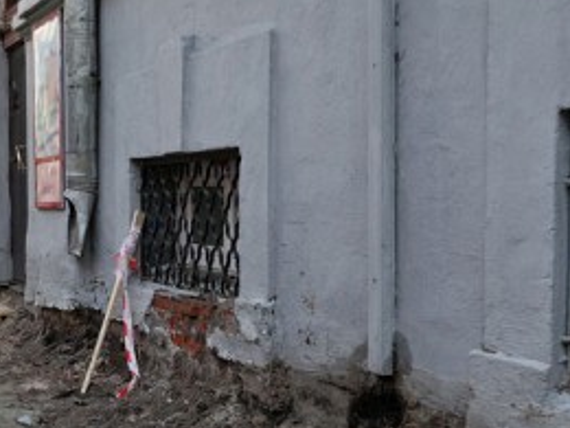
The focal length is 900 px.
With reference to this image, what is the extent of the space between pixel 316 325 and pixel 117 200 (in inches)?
86.9

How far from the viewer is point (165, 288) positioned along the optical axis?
4.82 meters

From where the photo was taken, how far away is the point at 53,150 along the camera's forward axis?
6186mm

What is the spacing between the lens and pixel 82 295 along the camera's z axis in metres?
5.79

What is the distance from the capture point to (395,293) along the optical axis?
3232mm

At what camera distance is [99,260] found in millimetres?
5641

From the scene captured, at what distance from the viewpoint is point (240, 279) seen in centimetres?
417

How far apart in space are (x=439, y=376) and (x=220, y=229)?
1.77 meters

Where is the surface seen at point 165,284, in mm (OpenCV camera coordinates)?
(-668, 391, 4952)

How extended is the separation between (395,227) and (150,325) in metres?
2.08

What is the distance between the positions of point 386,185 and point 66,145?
319 cm

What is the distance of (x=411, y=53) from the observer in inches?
125

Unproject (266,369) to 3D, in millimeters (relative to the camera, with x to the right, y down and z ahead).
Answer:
(-84, 675, 3876)

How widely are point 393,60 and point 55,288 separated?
12.1 feet

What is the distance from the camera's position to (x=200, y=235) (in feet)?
15.5

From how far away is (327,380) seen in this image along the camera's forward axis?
3.55 m

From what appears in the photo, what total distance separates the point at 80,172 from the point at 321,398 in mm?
2661

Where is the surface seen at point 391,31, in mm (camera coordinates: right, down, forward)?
(366, -635, 3221)
